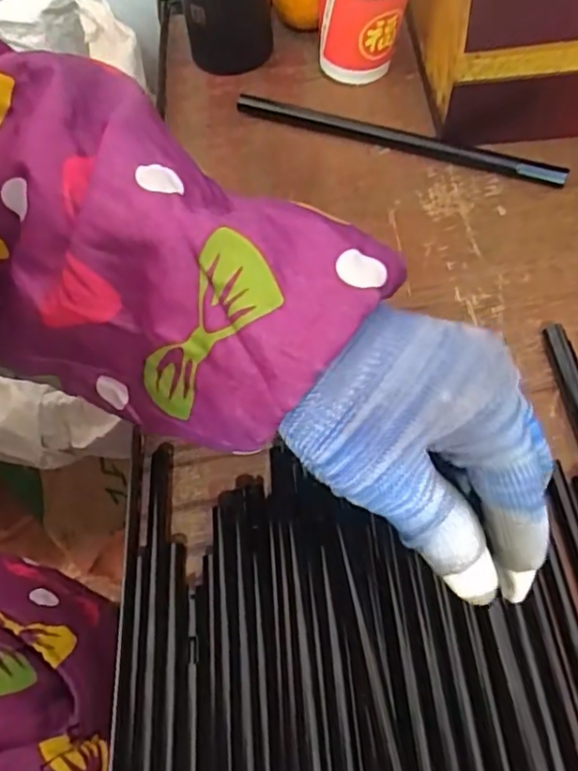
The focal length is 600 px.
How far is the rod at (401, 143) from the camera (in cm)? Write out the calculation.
Edges: (237, 102), (568, 179)
Actual span ≈ 23.3 cm
Span in the image = sqrt((568 - 237)^2 + (179 - 102)^2) = 340 px
Distance from the camera = focal length * actual span / span in the image = 600 * 23.3 / 340 = 41.1 cm
